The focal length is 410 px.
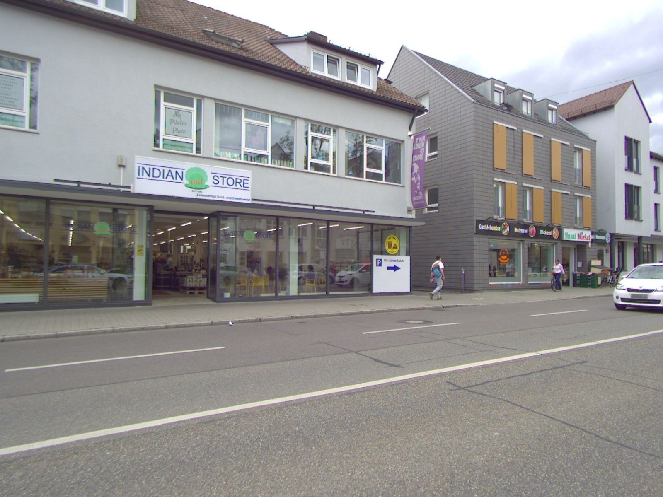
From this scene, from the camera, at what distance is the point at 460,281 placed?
20.3 meters

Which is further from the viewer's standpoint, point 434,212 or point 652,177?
point 652,177

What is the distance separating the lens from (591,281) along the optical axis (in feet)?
82.9

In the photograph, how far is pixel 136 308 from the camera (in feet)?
35.7

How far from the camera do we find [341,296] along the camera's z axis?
606 inches

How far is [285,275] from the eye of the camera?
50.9 feet

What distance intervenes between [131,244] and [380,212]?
9716 millimetres

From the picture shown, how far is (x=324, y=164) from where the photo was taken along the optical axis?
1641cm

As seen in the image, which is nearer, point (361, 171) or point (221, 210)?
point (221, 210)

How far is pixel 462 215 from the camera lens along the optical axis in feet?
67.9

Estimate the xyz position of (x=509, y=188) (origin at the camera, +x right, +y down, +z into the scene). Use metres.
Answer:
(9.25, -3.02, 21.81)

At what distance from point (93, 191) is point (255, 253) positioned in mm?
14666

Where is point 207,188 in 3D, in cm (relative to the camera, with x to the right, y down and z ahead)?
(-377, -176, 1222)

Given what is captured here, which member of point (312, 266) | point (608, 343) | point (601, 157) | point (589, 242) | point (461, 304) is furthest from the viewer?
point (601, 157)

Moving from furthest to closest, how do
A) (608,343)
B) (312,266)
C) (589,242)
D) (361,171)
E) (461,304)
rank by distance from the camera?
(589,242) → (312,266) → (361,171) → (461,304) → (608,343)

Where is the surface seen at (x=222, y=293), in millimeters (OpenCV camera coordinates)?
(-3774, 1472, 13861)

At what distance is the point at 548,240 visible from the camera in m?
24.5

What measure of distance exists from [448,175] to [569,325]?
1339cm

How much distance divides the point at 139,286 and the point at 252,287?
4.38 m

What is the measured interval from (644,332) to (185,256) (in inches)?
1206

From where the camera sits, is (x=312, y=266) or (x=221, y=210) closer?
(x=221, y=210)

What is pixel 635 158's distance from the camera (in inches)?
1202

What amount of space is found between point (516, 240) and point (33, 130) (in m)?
21.8
